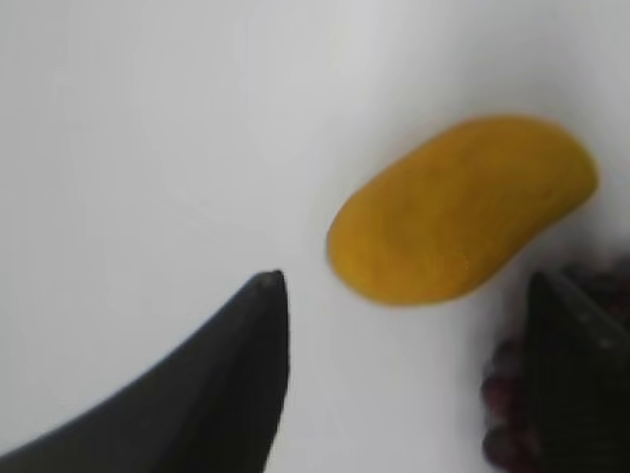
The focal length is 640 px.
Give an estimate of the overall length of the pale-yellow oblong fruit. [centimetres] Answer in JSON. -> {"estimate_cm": 11.2}
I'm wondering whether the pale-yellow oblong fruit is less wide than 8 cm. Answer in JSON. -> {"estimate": true}
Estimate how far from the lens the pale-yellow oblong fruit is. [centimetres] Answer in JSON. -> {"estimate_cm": 26.9}
